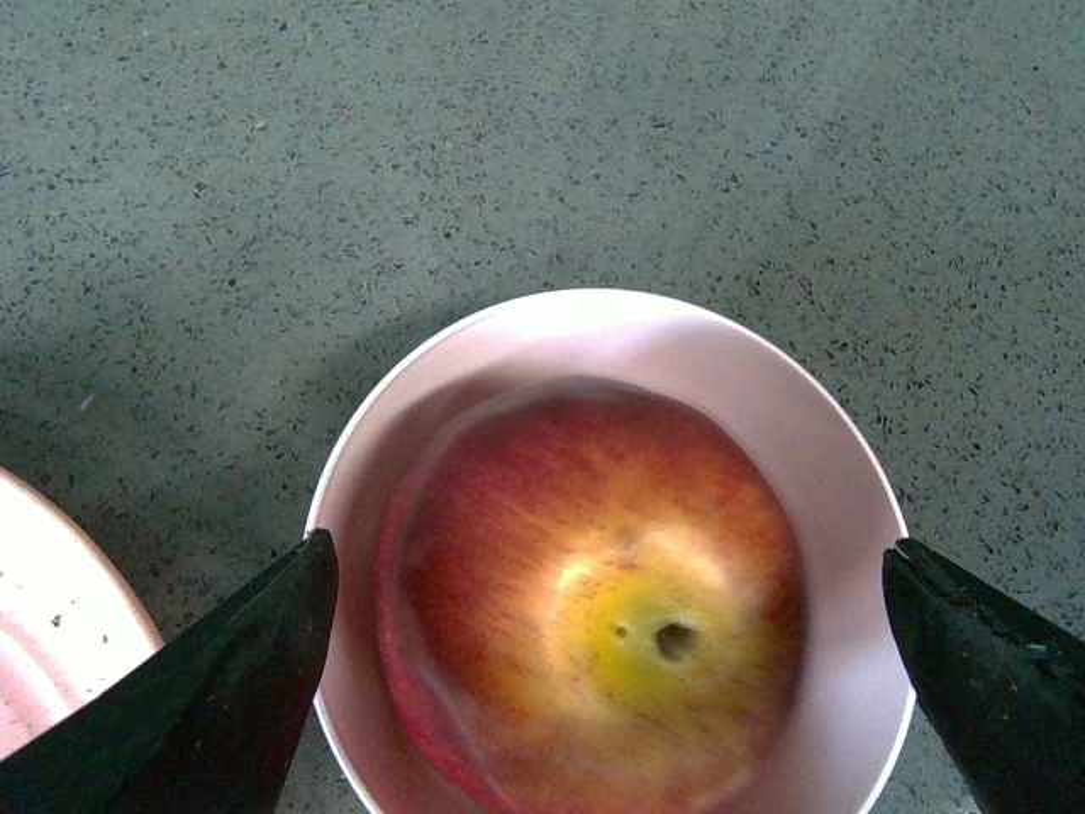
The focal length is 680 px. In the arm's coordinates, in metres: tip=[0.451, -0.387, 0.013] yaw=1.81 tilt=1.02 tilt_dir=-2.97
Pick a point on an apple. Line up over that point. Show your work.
Apple: pixel (594, 611)
Where the gripper would land: (594, 566)
Error right in the image ~ 0.000 m
Error up in the image ~ -0.007 m
Image right, in the arm's axes = (cos(yaw), sin(yaw)) = (cos(1.81), sin(1.81)) = (-0.237, 0.972)
Image up, in the arm's axes = (-sin(yaw), cos(yaw)) = (-0.972, -0.237)
Move = error right * image right + error up * image up = 0.000 * (-0.237, 0.972) + (-0.007) * (-0.972, -0.237) = (0.007, 0.002) m
Target = tip + move = (0.451, -0.387) + (0.007, 0.002) = (0.458, -0.385) m
Distance to move = sqrt(0.007**2 + 0.002**2) = 0.007 m
Already lined up (within 0.02 m)? 0.007 < 0.02, so yes
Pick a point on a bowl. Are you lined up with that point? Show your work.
Bowl: pixel (675, 348)
Where the gripper would land: (594, 566)
Error right in the image ~ 0.018 m
Error up in the image ~ 0.046 m
Image right, in the arm's axes = (cos(yaw), sin(yaw)) = (cos(1.81), sin(1.81)) = (-0.237, 0.972)
Image up, in the arm's axes = (-sin(yaw), cos(yaw)) = (-0.972, -0.237)
Move = error right * image right + error up * image up = 0.018 * (-0.237, 0.972) + 0.046 * (-0.972, -0.237) = (-0.049, 0.007) m
Target = tip + move = (0.451, -0.387) + (-0.049, 0.007) = (0.402, -0.380) m
Distance to move = sqrt((-0.049)**2 + 0.007**2) = 0.049 m
Lined up (within 0.02 m)? 0.049 >= 0.02, so no
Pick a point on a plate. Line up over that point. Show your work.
Plate: pixel (77, 631)
Where the gripper would land: (594, 566)
Error right in the image ~ -0.095 m
Error up in the image ~ -0.006 m
Image right, in the arm's axes = (cos(yaw), sin(yaw)) = (cos(1.81), sin(1.81)) = (-0.237, 0.972)
Image up, in the arm's axes = (-sin(yaw), cos(yaw)) = (-0.972, -0.237)
Move = error right * image right + error up * image up = -0.095 * (-0.237, 0.972) + (-0.006) * (-0.972, -0.237) = (0.028, -0.091) m
Target = tip + move = (0.451, -0.387) + (0.028, -0.091) = (0.479, -0.478) m
Distance to move = sqrt(0.028**2 + (-0.091)**2) = 0.095 m
Already lined up (within 0.02 m)? 0.095 >= 0.02, so no
